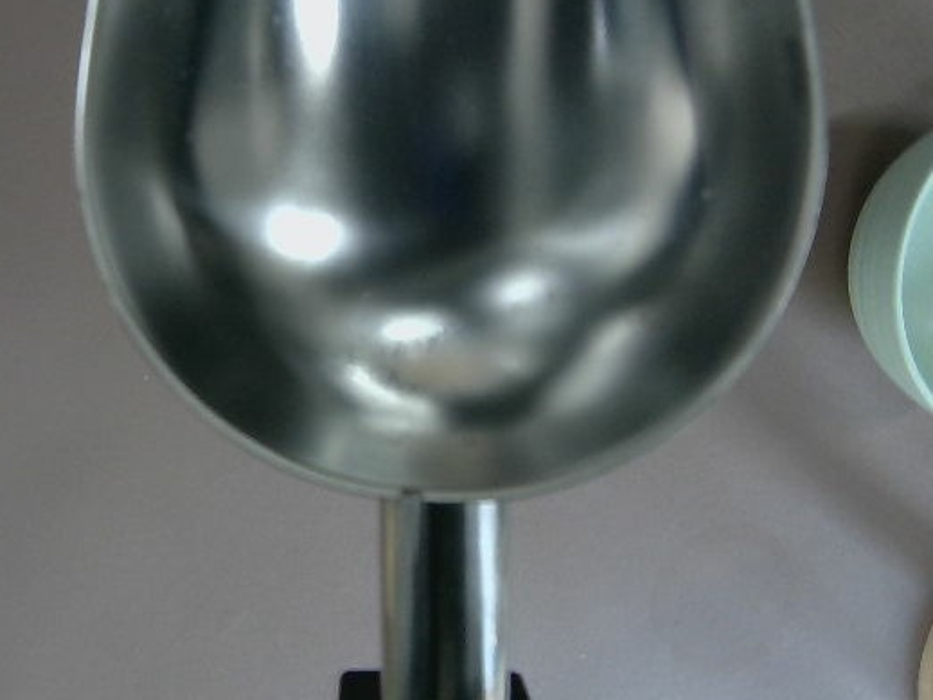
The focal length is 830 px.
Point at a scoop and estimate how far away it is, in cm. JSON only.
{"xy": [452, 123], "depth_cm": 14.9}
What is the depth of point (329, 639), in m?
0.34
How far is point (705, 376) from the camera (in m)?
0.12
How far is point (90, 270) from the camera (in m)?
0.31
